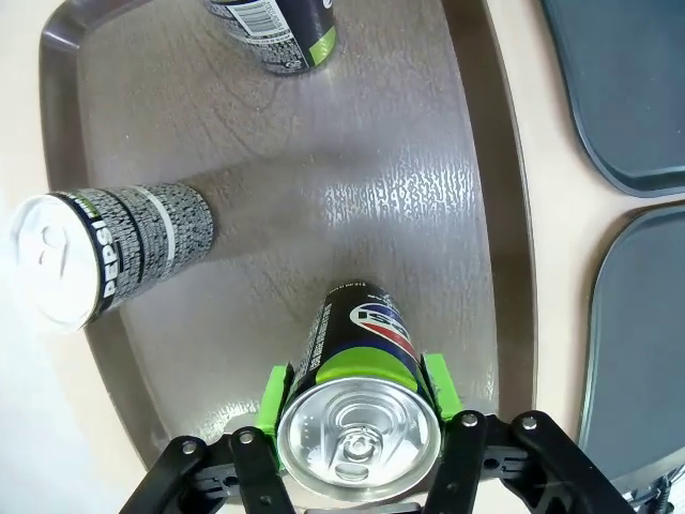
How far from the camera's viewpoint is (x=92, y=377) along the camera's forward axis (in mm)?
260

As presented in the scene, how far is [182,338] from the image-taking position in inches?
9.57

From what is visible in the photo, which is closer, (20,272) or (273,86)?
(20,272)

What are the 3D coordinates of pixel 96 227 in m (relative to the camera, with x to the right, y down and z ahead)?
(-0.084, -0.012, 0.114)

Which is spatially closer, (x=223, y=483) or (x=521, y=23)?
(x=223, y=483)

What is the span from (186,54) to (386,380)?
0.217 meters

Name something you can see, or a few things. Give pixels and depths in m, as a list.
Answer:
- can (359,427): 0.108 m

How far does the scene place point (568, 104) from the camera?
0.645 feet

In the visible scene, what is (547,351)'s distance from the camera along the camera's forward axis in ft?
0.764

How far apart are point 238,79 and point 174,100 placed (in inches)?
1.67

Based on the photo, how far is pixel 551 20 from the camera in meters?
0.183

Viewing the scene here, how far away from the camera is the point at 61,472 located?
0.303m

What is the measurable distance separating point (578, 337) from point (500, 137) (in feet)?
0.481

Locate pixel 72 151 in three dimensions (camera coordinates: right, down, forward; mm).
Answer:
(-185, -76, 212)

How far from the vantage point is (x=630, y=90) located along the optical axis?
0.189m

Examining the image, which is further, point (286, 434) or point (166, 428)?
point (166, 428)

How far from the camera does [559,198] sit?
21.1 cm

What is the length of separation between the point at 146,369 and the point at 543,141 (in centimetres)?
30.8
